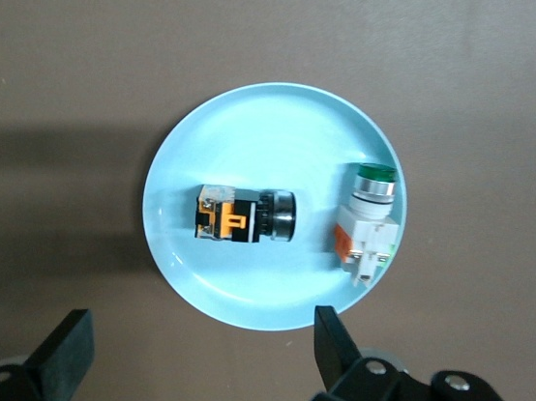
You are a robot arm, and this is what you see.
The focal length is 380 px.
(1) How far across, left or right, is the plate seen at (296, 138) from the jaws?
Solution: Best guess: 5.7 centimetres to the right.
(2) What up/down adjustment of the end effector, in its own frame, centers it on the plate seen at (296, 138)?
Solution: It's 7.8 centimetres up.
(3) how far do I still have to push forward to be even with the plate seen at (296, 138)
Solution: About 10.9 centimetres along the axis.
